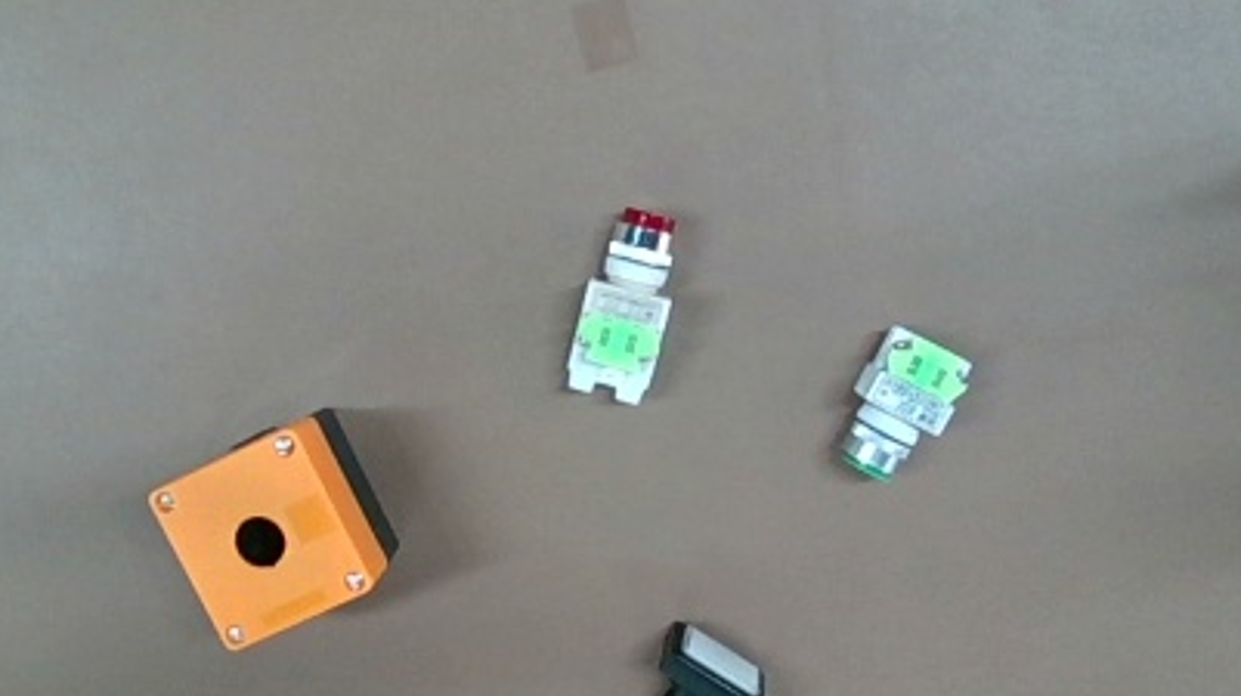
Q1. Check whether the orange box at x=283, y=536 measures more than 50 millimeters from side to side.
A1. yes

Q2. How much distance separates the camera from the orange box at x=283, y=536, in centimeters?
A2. 52.2 centimeters

